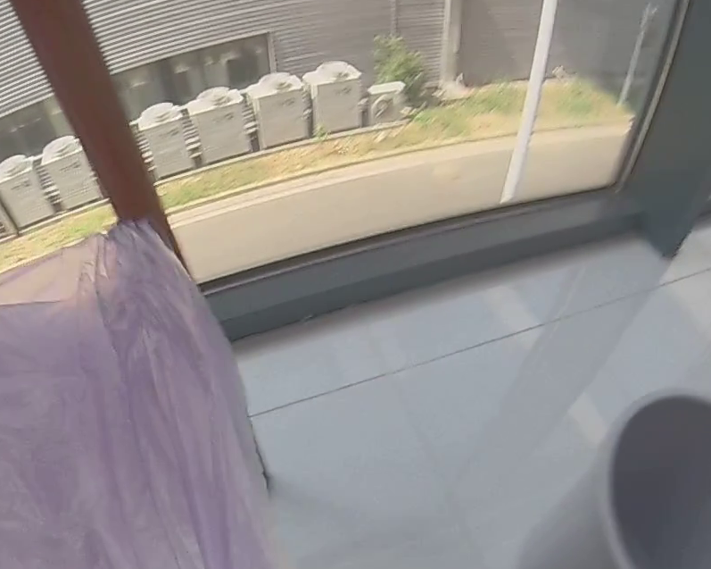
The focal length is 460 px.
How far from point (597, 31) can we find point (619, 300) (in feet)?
1.45

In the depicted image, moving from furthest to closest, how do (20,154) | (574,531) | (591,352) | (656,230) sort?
(656,230) > (591,352) > (20,154) > (574,531)

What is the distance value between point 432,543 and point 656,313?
0.59 meters

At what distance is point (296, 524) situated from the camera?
1.652 feet

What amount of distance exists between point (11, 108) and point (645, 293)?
3.313 feet

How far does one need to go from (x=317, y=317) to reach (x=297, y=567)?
0.38 meters

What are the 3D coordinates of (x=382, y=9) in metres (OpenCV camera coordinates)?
(0.045, -0.343, 0.566)

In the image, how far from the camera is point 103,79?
16.8 centimetres

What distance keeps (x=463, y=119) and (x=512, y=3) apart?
18.5 centimetres

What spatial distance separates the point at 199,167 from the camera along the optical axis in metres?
0.60

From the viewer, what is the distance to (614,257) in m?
0.89

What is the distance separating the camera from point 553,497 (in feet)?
1.81

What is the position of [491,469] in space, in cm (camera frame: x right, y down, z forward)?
(18.4, 22.9, 57.3)

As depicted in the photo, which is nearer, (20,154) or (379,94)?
(20,154)

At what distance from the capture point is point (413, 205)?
0.81 m

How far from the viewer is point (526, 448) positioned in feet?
1.96

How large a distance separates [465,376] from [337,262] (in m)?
0.26

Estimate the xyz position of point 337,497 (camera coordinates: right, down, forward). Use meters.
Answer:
(-0.015, 0.258, 0.533)

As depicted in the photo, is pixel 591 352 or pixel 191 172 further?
pixel 591 352

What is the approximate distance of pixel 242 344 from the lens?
70.2 cm

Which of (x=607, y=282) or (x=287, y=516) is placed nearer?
(x=287, y=516)

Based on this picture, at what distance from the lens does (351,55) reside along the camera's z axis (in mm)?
594

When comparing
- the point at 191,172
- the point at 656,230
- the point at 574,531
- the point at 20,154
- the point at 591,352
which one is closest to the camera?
the point at 574,531
